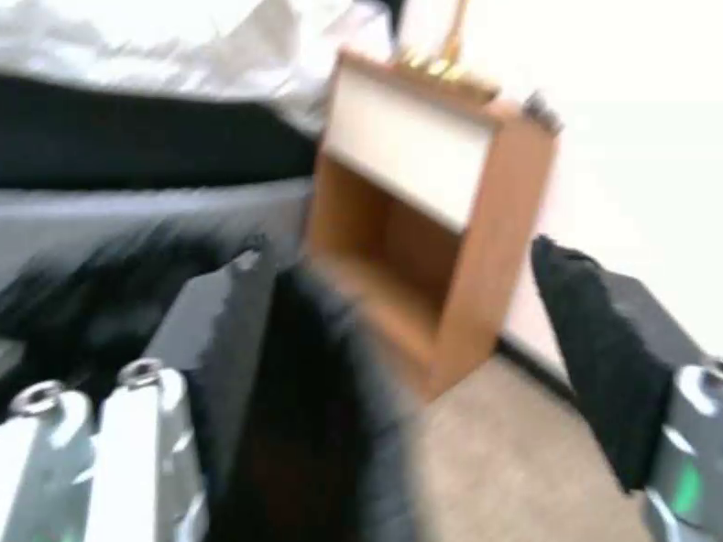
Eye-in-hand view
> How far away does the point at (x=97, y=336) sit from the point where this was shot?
around 0.270 m
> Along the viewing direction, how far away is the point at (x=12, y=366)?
around 0.247 m
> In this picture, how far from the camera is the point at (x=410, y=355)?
around 0.889 m
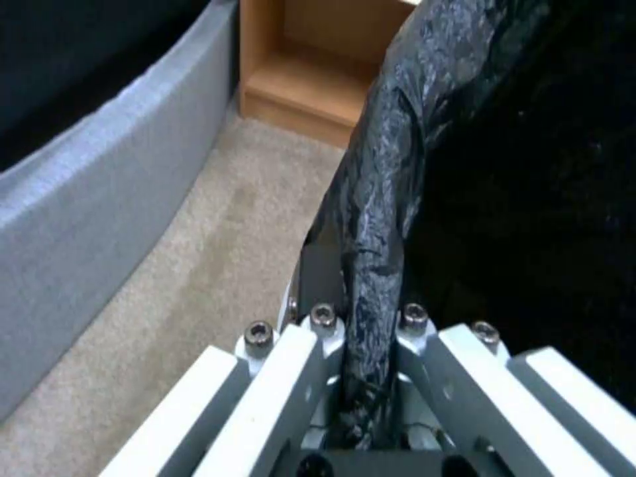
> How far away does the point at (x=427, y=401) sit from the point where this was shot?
around 0.091 m
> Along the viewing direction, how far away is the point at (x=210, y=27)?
around 0.639 m
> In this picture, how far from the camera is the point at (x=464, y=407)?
around 0.076 m
